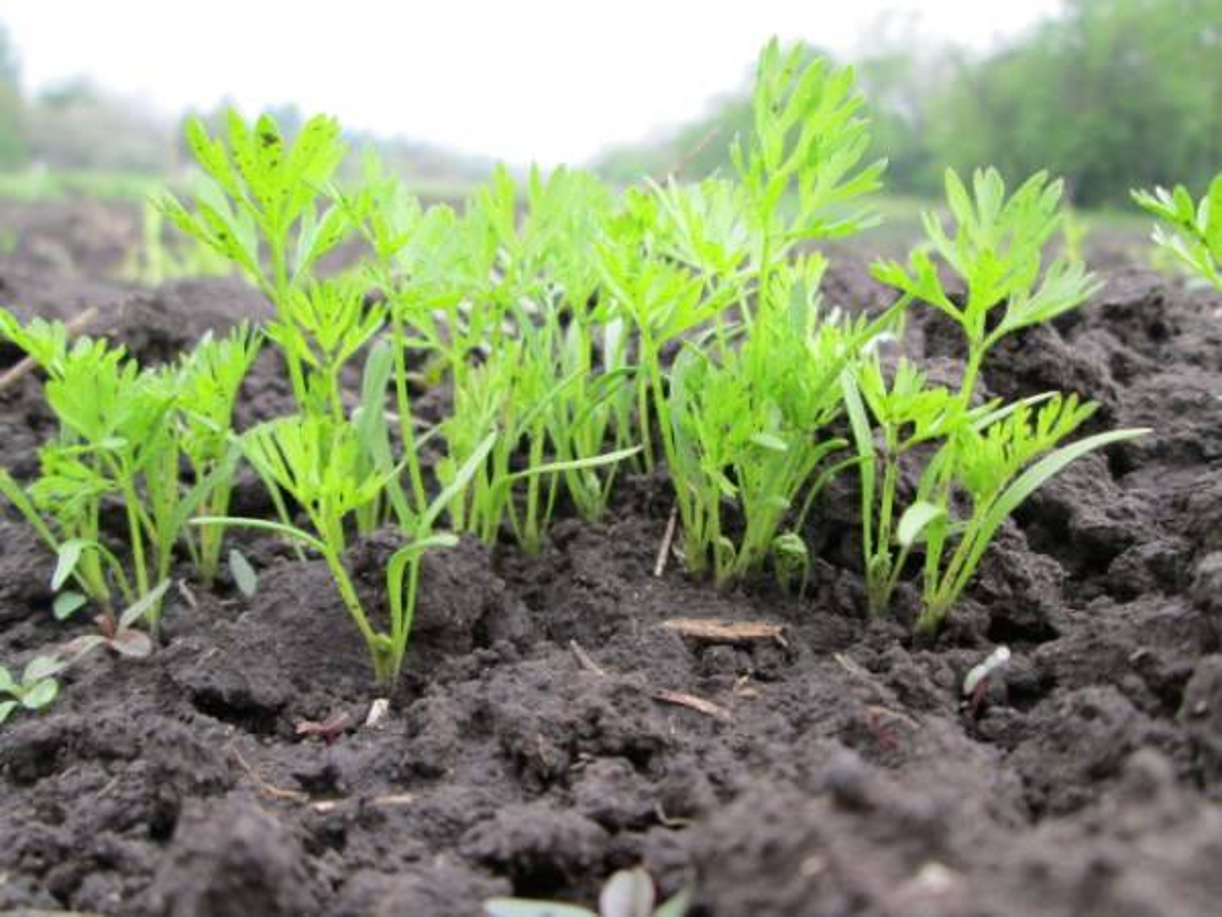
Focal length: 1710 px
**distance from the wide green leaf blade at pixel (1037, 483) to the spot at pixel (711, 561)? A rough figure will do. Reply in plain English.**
Straight-line distance, the wide green leaf blade at pixel (1037, 483) to the spot at pixel (711, 561): 68 mm.

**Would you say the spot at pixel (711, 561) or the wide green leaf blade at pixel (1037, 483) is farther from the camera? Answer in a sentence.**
From the camera's viewpoint, the farther of the spot at pixel (711, 561) and the wide green leaf blade at pixel (1037, 483) is the spot at pixel (711, 561).

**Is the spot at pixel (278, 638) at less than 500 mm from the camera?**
Yes.

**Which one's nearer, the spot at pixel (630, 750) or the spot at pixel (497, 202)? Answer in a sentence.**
Between the spot at pixel (630, 750) and the spot at pixel (497, 202), the one that comes first in depth is the spot at pixel (630, 750).

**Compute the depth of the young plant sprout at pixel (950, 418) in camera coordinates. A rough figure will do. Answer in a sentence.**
The depth of the young plant sprout at pixel (950, 418) is 258 mm.

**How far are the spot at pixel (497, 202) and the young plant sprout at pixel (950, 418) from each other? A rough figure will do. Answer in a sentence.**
The straight-line distance between the spot at pixel (497, 202) and the young plant sprout at pixel (950, 418) is 90 mm.

